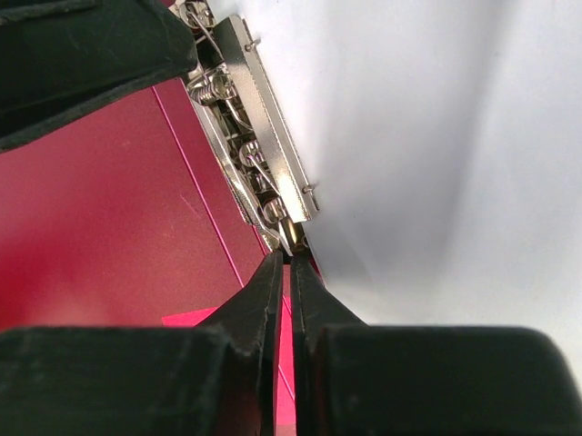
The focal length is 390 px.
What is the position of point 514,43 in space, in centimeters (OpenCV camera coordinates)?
(5.3, -4.2, 9.3)

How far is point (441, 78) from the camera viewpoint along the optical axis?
0.103 m

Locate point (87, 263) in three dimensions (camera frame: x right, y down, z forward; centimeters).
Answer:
(-11.3, 2.6, 21.9)

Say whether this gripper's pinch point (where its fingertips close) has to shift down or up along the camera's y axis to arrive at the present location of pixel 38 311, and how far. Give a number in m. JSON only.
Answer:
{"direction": "down", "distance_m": 0.047}

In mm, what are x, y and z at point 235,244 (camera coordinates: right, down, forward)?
(-23, 11, 162)

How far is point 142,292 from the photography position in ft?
0.676

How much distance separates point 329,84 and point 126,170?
103 mm

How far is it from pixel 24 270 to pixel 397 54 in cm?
26.5

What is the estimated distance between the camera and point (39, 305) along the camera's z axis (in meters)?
0.267

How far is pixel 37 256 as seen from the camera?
0.242 m

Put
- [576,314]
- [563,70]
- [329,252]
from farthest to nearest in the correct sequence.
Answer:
1. [329,252]
2. [576,314]
3. [563,70]

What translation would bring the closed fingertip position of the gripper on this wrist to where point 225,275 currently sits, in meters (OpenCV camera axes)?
(-0.027, 0.008, 0.023)

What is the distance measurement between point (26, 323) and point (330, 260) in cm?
26.2

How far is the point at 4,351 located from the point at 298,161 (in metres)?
0.108

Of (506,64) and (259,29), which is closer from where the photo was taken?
(506,64)

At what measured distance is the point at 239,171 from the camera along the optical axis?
14.3 cm

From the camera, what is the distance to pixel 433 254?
0.124m

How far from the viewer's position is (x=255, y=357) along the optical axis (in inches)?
1.90

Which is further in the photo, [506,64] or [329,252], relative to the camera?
[329,252]

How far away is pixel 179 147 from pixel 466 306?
0.389 feet

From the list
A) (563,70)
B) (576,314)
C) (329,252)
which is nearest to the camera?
(563,70)

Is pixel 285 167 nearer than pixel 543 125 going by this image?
No

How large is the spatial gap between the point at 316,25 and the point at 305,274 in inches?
2.85

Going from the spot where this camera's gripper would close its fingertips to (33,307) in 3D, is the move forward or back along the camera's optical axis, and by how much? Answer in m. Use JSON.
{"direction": "forward", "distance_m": 0.123}

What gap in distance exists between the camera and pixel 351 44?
0.110 meters

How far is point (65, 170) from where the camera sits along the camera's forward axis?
7.66 inches

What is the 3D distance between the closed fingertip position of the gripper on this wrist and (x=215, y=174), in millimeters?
44
